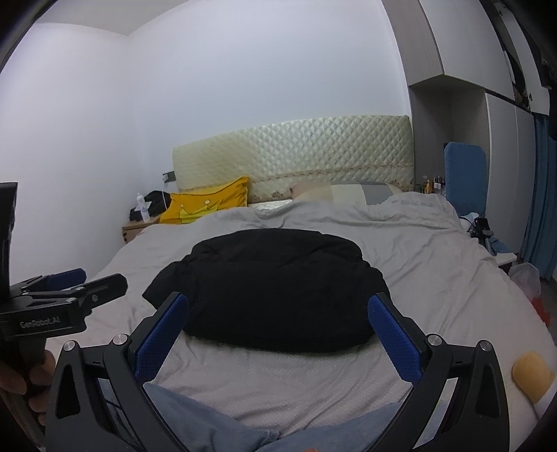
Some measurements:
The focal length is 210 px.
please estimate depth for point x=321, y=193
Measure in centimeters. 110.3 centimeters
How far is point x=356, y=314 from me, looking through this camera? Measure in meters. 0.367 meters
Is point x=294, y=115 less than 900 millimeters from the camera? nope
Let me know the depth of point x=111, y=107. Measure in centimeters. 114.7 centimeters
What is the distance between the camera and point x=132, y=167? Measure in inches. 60.1 inches
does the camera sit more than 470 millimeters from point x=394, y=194 yep
